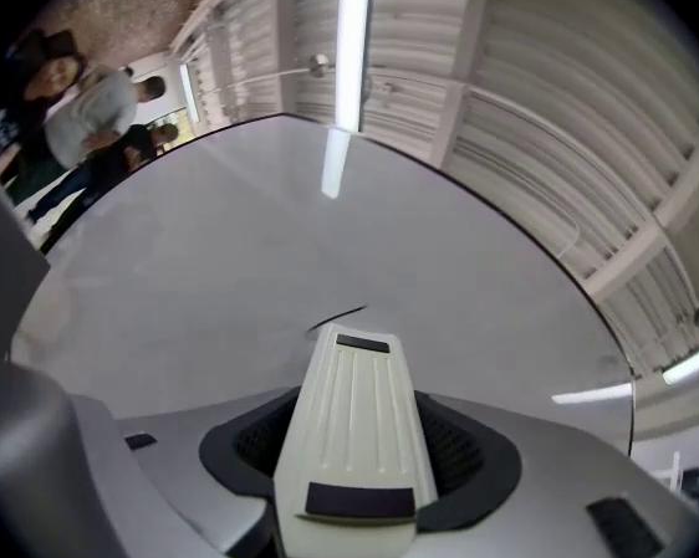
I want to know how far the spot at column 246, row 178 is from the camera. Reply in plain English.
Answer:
Around 22.4 cm.
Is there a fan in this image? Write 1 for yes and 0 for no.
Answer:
0
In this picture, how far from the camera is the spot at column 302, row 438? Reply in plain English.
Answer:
I'd estimate 5.8 cm.
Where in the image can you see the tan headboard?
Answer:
The camera can't see the tan headboard from here.
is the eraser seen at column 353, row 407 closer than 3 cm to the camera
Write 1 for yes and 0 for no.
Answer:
0
